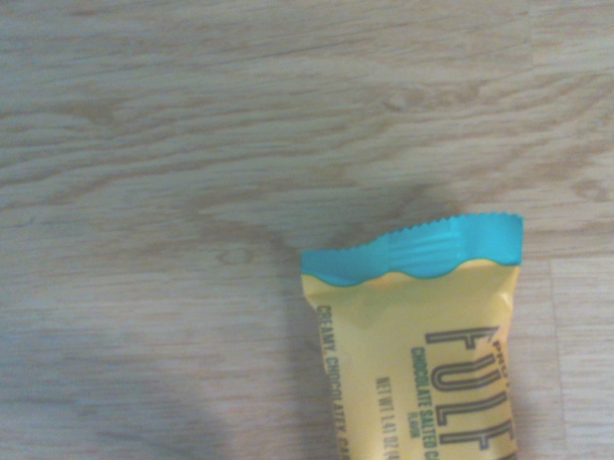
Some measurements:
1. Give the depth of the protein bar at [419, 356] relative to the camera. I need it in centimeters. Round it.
14
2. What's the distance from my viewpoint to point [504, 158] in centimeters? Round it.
17
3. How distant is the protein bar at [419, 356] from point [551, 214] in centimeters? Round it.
6
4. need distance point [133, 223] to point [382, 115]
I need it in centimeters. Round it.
7
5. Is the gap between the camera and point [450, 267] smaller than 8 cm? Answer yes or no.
no
